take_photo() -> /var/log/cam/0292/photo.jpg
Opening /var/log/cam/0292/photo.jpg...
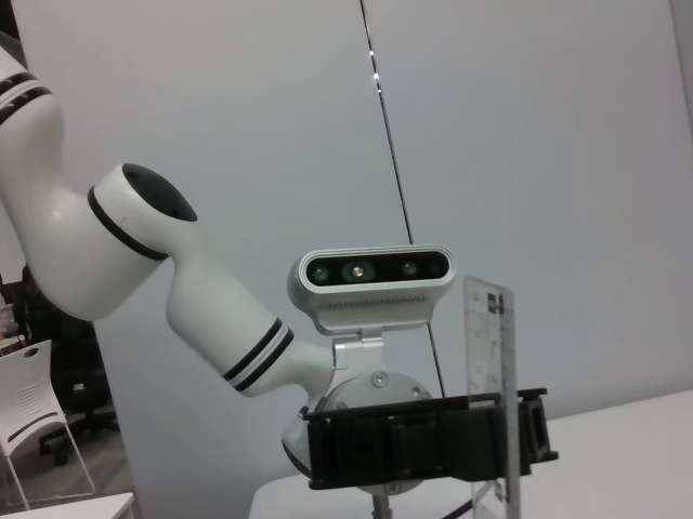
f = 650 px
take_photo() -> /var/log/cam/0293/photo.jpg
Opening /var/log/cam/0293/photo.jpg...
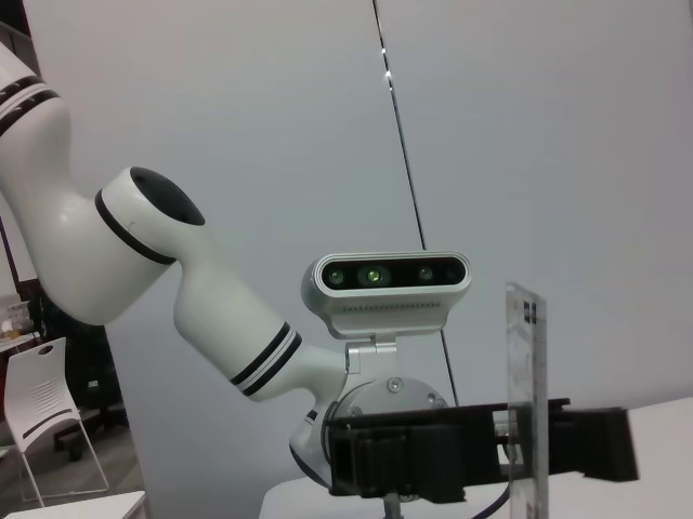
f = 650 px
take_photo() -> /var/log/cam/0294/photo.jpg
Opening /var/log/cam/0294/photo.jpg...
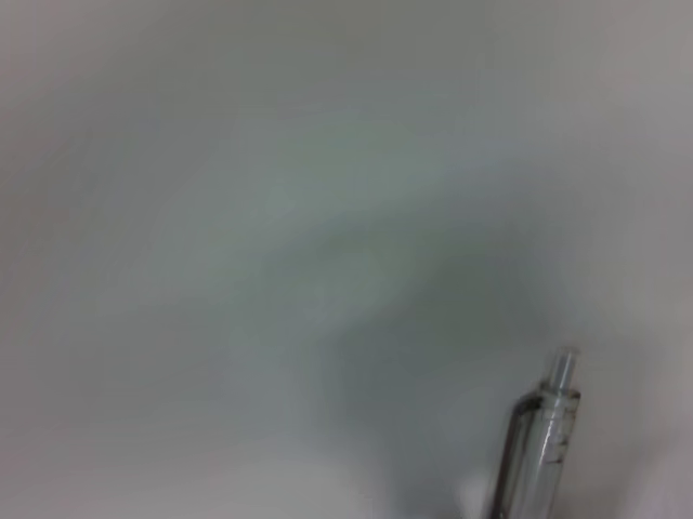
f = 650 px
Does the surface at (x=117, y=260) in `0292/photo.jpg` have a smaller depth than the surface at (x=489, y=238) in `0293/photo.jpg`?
yep
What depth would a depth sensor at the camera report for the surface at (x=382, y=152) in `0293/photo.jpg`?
around 79.8 cm
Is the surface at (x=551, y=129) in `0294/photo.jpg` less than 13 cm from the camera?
nope
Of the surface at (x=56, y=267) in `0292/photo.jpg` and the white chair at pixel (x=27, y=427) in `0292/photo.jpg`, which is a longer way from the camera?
the white chair at pixel (x=27, y=427) in `0292/photo.jpg`
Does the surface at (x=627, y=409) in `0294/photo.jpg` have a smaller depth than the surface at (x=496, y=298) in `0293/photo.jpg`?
yep
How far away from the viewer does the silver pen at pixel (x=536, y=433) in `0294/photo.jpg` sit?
around 17.7 cm
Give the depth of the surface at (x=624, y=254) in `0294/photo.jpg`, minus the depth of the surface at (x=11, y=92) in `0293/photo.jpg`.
-21.0 cm
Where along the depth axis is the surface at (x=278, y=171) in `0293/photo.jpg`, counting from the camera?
around 79.5 cm
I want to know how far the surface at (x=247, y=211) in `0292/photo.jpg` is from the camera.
around 80.3 cm
